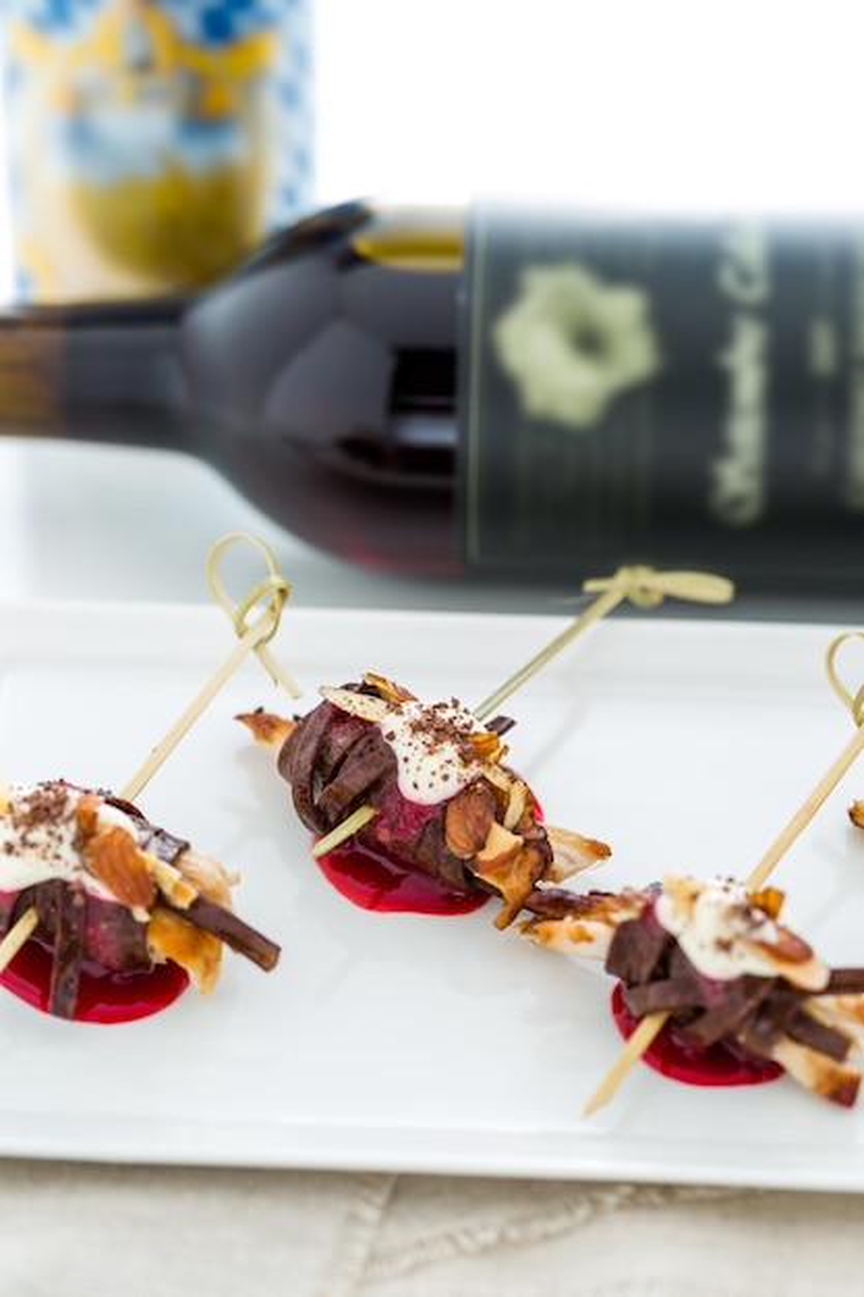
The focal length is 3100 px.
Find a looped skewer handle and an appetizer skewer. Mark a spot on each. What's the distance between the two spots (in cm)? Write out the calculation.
Looped skewer handle: pixel (235, 657), depth ≈ 49.9 cm
Appetizer skewer: pixel (421, 792), depth ≈ 47.9 cm
Gap across the image ≈ 3.7 cm
Depth gap = 49.9 − 47.9 = 2.0 cm
Total distance = √(gap across the image² + depth gap²) = √(3.7² + 2.0²) = 4.2 cm
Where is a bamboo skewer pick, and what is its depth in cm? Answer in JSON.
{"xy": [603, 606], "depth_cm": 53.3}
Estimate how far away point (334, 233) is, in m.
0.58
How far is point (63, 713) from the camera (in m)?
0.53
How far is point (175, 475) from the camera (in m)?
0.66
